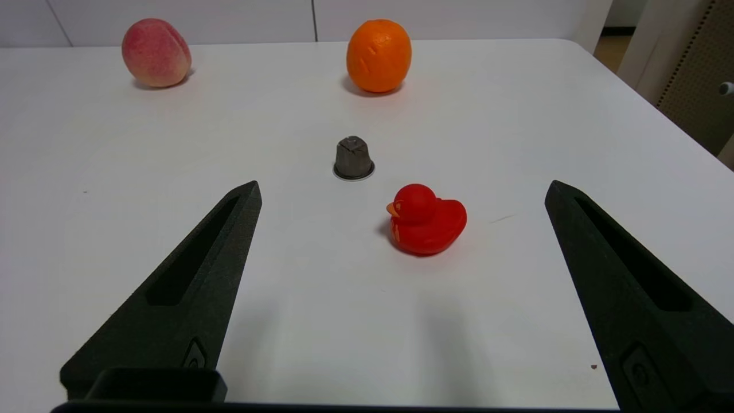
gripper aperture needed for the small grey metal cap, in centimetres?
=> approx. 3.2 cm
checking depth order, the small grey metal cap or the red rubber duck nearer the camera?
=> the red rubber duck
